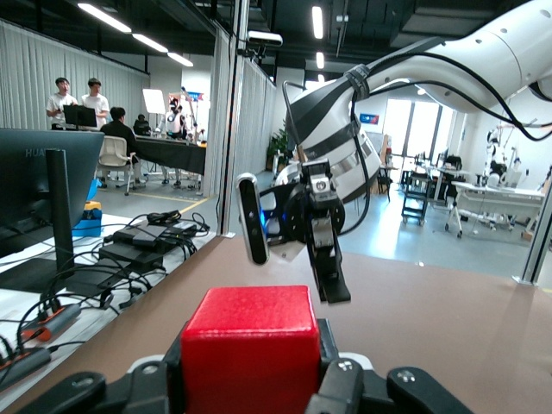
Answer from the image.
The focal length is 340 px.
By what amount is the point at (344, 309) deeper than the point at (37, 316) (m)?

0.206 meters

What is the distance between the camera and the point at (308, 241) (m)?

0.402 meters

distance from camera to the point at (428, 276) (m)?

1.188 meters

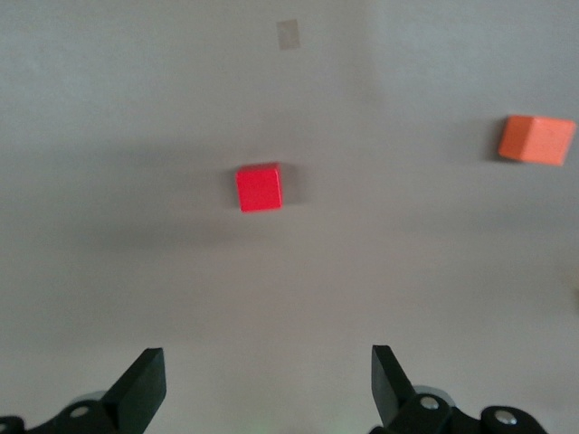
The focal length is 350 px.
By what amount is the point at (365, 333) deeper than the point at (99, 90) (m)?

0.124 meters

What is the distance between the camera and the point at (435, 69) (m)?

0.408 meters

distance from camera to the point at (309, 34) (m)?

0.394 meters

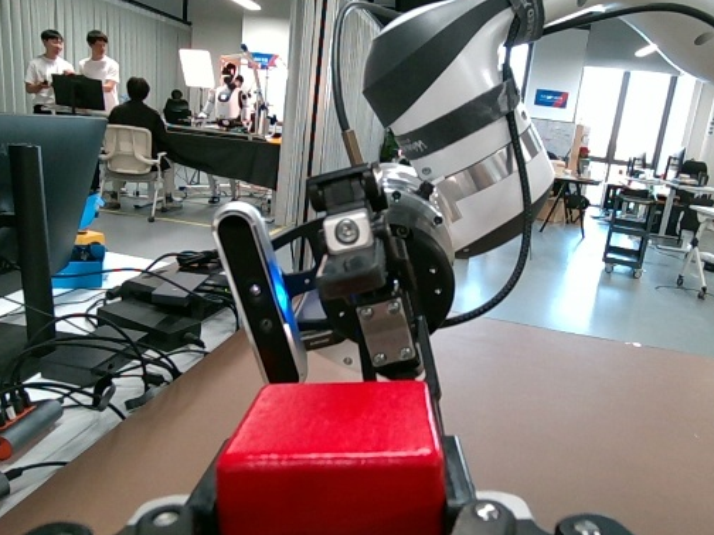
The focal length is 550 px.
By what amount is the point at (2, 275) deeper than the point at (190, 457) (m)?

0.252 meters

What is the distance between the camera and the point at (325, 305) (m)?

0.320 meters

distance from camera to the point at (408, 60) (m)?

0.364 meters

